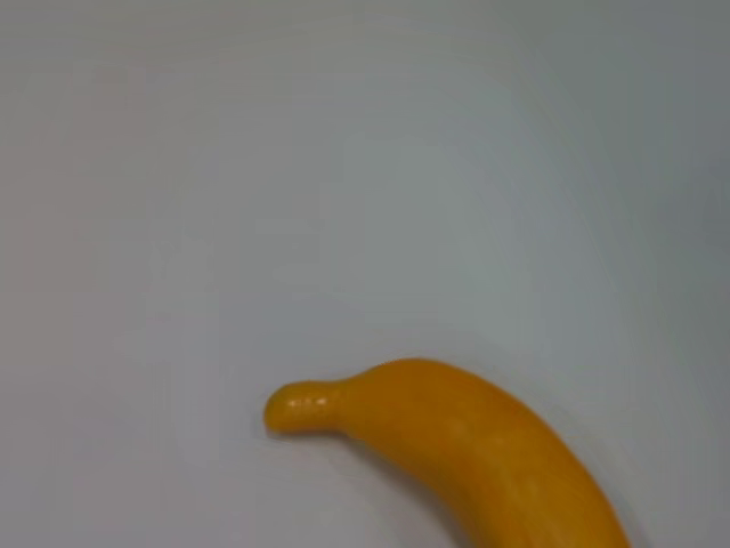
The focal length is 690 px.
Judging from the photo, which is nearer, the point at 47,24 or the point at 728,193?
the point at 728,193

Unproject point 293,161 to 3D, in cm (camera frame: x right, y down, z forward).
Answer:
(-3.0, -5.4, 32.5)

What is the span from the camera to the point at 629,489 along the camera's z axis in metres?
0.215

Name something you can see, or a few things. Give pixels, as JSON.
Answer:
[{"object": "banana", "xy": [491, 446]}]

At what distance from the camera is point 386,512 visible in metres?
0.213

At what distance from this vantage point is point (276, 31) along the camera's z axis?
1.304 feet

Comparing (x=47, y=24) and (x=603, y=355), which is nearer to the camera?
(x=603, y=355)

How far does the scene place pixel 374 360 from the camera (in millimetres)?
249

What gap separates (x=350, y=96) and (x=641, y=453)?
22.0 centimetres

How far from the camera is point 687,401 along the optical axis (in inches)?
9.21

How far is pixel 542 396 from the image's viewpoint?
237mm

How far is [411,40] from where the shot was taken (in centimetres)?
38.5

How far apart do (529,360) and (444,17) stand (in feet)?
0.764

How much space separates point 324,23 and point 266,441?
262 millimetres

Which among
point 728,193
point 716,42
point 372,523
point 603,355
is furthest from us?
point 716,42

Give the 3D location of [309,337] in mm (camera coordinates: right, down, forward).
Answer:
(-18, 22, 258)

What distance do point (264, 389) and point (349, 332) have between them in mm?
38

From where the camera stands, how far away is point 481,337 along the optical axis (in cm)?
25.4
